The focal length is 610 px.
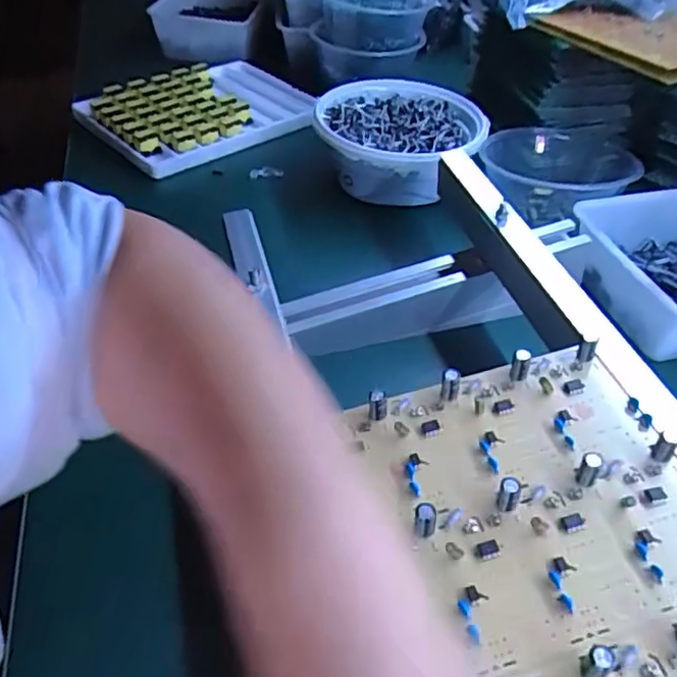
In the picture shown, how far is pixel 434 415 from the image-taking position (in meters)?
0.34

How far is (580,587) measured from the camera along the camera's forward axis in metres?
0.27

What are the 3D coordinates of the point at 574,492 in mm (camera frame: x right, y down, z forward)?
(117, 76, 299)

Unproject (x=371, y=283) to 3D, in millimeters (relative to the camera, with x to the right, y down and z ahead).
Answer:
(26, -43, 475)

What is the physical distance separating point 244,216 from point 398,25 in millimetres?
382

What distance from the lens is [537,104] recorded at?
62.5 centimetres

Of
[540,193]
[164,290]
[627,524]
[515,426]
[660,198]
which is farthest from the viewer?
[540,193]

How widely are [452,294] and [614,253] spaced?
14.1cm

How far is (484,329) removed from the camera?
20.47 inches

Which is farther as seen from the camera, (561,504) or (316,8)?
(316,8)

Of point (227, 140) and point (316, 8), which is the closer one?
point (227, 140)

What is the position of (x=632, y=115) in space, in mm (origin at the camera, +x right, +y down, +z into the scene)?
(323, -245, 665)

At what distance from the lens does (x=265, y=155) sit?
0.68 m

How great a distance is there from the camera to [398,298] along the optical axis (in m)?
0.47

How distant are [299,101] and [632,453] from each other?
0.63 metres

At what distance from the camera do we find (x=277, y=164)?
0.67 m

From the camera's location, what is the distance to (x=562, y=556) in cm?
27.8

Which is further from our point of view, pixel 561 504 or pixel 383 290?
pixel 383 290

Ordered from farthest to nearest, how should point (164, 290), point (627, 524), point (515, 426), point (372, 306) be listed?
point (372, 306) → point (515, 426) → point (627, 524) → point (164, 290)

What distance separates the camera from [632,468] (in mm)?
306

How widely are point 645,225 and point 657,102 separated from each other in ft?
0.56

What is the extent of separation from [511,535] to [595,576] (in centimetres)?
3.9

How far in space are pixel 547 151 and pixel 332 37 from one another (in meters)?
0.31
